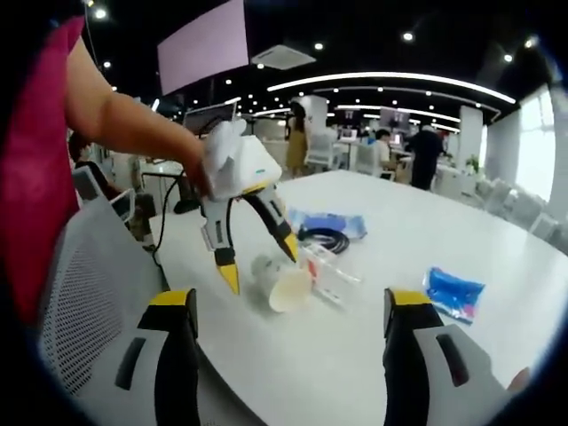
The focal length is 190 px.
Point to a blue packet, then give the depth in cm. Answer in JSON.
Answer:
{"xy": [328, 222], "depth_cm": 48.9}

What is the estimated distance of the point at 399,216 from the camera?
0.564 meters

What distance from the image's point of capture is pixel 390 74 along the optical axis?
2.847 meters

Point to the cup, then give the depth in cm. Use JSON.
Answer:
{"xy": [282, 282], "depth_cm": 23.1}

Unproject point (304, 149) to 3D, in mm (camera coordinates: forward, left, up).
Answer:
(3224, -289, 1060)

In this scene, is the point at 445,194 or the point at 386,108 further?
the point at 386,108

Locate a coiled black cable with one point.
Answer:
(323, 239)

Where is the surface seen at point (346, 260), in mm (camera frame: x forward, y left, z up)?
(361, -118, -105)

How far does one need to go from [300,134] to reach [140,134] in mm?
3228

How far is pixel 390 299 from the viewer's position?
86 mm

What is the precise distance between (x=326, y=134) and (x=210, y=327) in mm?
3208

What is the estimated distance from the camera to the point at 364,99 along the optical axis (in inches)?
190.75

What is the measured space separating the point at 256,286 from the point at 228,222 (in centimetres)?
13.8

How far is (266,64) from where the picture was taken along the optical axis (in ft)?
9.481

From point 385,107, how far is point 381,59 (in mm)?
1383

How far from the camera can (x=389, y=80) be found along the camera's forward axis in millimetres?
3669

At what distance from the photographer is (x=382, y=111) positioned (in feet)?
8.690

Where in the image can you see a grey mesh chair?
(98,302)

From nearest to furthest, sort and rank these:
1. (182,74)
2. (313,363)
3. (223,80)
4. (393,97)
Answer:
(313,363) → (182,74) → (223,80) → (393,97)

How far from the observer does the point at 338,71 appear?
11.608 ft

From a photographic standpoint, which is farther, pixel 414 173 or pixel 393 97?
pixel 393 97
